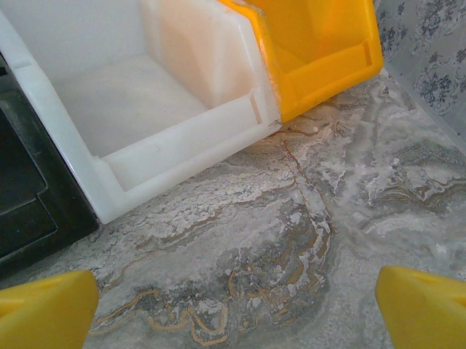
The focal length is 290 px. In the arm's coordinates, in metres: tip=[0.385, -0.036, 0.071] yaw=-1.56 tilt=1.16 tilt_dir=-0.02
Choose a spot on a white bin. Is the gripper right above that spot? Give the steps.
White bin: at (146, 91)
Where the gripper would land: (230, 324)
Gap right in the picture ≈ -0.072 m
Gap up in the picture ≈ 0.180 m
Picture right, in the arm's axes = (cos(yaw), sin(yaw)) = (cos(-1.56), sin(-1.56)) = (0.011, -1.000)
Picture up, in the arm's axes = (-sin(yaw), cos(yaw)) = (1.000, 0.011)
Move = gap right * picture right + gap up * picture up = -0.072 * (0.011, -1.000) + 0.180 * (1.000, 0.011) = (0.179, 0.074) m
Target = tip + move = (0.385, -0.036) + (0.179, 0.074) = (0.564, 0.038) m
Length of the move = sqrt(0.179^2 + 0.074^2) = 0.194 m
Lined up (within 0.02 m)? 0.194 >= 0.02, so no
